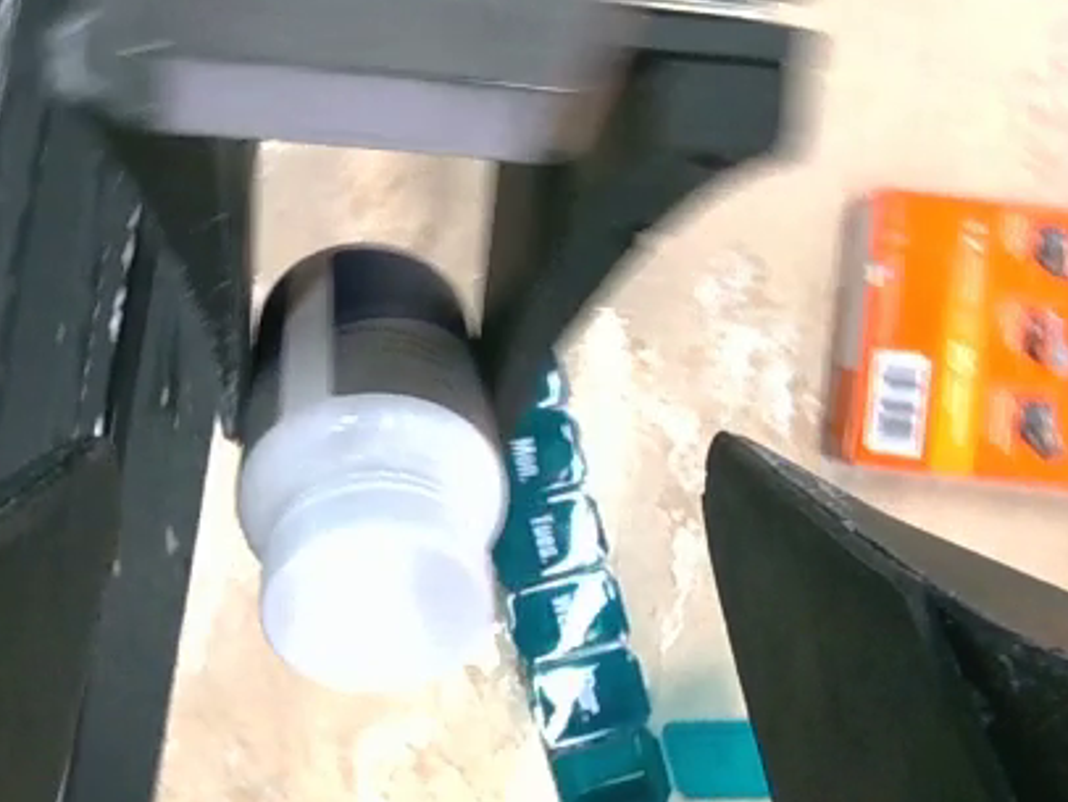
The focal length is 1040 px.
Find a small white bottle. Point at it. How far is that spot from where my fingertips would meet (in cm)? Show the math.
Where the fingertips would meet: at (410, 458), depth: about 14.9 cm
Small white bottle: at (374, 474), depth: about 17.4 cm
Forward = object depth - fingertip depth = 17.4 - 14.9 = 2.5 cm
Right of the fingertips: about -0.6 cm
Down from the fingertips: about 0.6 cm
Straight-line distance = sqrt(forward^2 + right^2 + down^2) = sqrt(2.5^2 + (-0.6)^2 + 0.6^2) = 2.6 cm
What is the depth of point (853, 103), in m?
0.390
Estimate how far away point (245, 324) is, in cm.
19.9
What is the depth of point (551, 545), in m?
0.361
